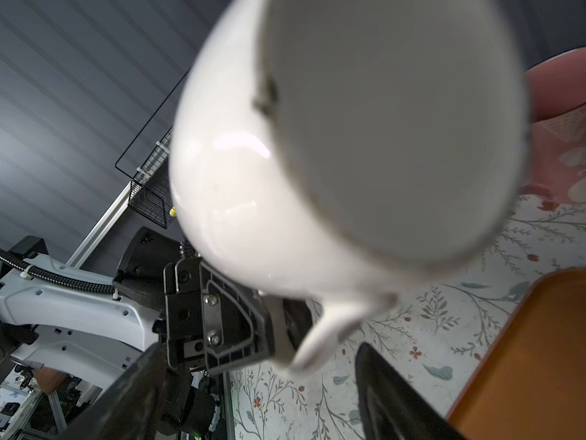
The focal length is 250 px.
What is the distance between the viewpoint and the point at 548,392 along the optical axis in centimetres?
23.3

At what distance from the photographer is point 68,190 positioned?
1.698ft

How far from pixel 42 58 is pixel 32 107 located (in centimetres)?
9.7

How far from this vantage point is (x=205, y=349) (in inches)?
5.80

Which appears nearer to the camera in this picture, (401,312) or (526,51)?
(401,312)

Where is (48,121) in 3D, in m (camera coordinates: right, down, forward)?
(-0.536, -0.202, 0.467)

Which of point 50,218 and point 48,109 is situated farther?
point 50,218

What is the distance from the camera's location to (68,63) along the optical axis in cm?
45.2

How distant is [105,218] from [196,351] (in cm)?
56.1

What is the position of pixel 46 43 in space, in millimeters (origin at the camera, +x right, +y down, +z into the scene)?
(-501, -337, 430)

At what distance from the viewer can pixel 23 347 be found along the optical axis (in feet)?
0.89

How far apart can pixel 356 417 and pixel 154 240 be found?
0.30m

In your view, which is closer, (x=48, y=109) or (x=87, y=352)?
(x=87, y=352)

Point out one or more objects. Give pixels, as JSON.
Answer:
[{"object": "handle", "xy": [325, 334]}]

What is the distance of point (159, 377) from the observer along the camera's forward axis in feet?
0.28

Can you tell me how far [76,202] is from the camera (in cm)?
53.0

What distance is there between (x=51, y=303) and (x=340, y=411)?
1.187ft

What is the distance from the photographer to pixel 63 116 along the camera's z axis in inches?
18.65
